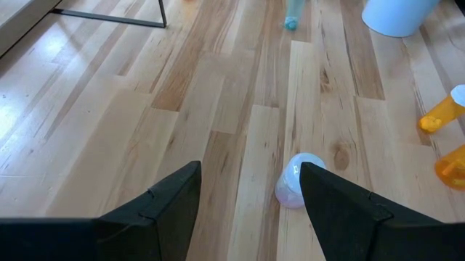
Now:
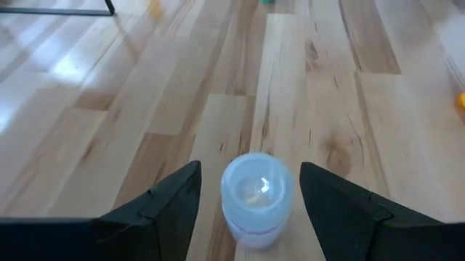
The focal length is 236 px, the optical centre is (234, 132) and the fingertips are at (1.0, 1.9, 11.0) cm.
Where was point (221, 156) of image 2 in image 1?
[266, 150]
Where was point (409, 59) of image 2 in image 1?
[391, 89]
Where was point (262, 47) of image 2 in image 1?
[288, 70]
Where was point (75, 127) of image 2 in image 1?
[158, 123]
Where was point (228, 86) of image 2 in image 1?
[266, 100]
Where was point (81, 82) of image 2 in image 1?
[152, 86]
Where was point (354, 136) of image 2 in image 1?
[351, 142]
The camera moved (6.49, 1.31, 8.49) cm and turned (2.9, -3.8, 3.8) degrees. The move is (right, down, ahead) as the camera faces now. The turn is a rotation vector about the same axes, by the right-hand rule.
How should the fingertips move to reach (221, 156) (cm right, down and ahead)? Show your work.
Same point in image 1: (266, 150)
Lens distortion: small
Without the rotation = (266, 150) rotated by (-2.9, 3.8, -3.8) degrees = (284, 160)
Parallax in x = 284 - 221 = 63 px
Pixels from centre = 284 - 234 = 50 px
Depth = (focal length * move right - pixels from centre * move ahead) / parallax = (236 * 6.49 - 50 * 8.49) / 63 = (1531.64 - 424.5) / 63 = 1107.14 / 63 = 17.6 cm
Right of the camera = (x - centre x) * depth / focal length = (221 - 234) * 17.6 / 236 = -1.0 cm
Down from the camera = (y - centre y) * depth / focal length = (156 - 132) * 17.6 / 236 = 1.8 cm
Offset = (right, down, depth) - fingertips = (-1.0, 1.8, 17.6) - (1.0, 1.9, 11.0) = (-2.0, -0.1, 6.6) cm
Between the fingers? no
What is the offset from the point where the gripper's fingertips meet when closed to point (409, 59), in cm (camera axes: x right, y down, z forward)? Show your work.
Same point in image 1: (391, 89)
Lens distortion: small
Without the rotation = (391, 89) rotated by (-2.9, 3.8, -3.8) degrees = (410, 88)
Parallax in y = 88 - 59 = 29 px
Pixels from centre = 88 - 132 = -44 px
Depth = (focal length * move down - pixels from centre * move ahead) / parallax = (236 * 1.31 - (-44) * 8.49) / 29 = (309.16 - (-373.56)) / 29 = 682.72 / 29 = 23.5 cm
Right of the camera: about 17.7 cm
Down from the camera: about -7.4 cm
Offset = (right, down, depth) - fingertips = (17.7, -7.4, 23.5) - (1.0, 1.9, 11.0) = (16.7, -9.3, 12.5) cm
Between the fingers? no
